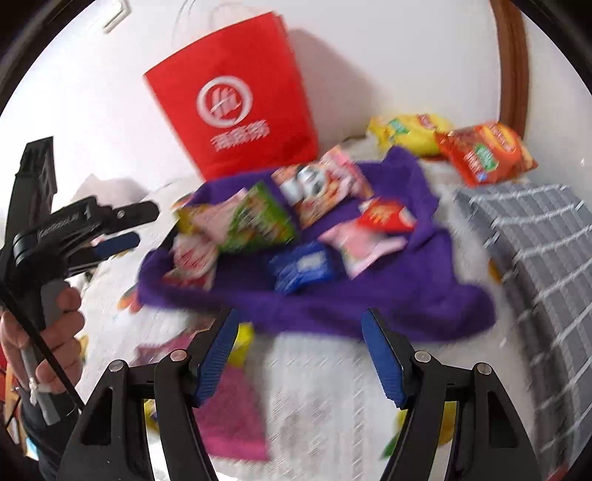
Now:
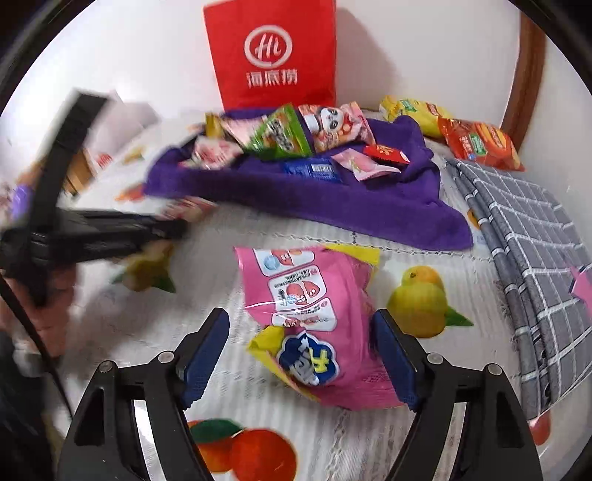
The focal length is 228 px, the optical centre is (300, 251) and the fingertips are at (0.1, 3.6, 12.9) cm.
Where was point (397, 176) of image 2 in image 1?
[402, 249]
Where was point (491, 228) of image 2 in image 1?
[515, 283]
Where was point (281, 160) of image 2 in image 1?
[265, 252]
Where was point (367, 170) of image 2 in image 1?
[364, 257]
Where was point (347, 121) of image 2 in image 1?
[332, 179]
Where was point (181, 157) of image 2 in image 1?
[164, 266]
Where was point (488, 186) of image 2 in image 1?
[508, 226]
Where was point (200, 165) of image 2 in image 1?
[184, 275]
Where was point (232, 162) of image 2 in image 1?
[216, 262]
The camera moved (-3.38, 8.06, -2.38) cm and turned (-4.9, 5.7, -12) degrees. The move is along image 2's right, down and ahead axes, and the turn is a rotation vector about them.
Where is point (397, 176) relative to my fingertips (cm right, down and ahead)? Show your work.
Same point in image 1: (402, 249)
Lens distortion: too large to triangulate
Estimated depth: about 22.5 cm
Right of the camera: about 10.7 cm
Down from the camera: about -8.2 cm
Offset = (right, down, depth) - fingertips = (10.7, -8.2, 22.5) - (0.1, 3.6, 12.9) = (10.6, -11.8, 9.6) cm
Between the fingers? no
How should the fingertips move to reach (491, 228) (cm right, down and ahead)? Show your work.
Same point in image 1: (515, 283)
Lens distortion: too large to triangulate
Estimated depth: about 17.9 cm
Right of the camera: about 20.4 cm
Down from the camera: about -2.5 cm
Offset = (right, down, depth) - fingertips = (20.4, -2.5, 17.9) - (0.1, 3.6, 12.9) = (20.3, -6.1, 5.0) cm
Between the fingers? no
